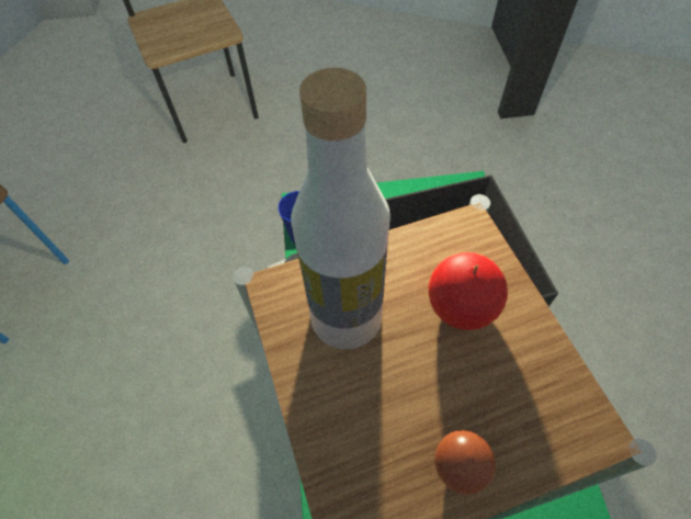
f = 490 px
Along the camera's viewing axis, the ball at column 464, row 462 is 313 mm out.
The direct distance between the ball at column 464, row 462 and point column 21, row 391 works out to 1976 mm.
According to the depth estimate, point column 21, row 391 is 1795 mm from the camera.
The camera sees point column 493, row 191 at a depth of 1054 mm.
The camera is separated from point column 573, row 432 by 358 mm.
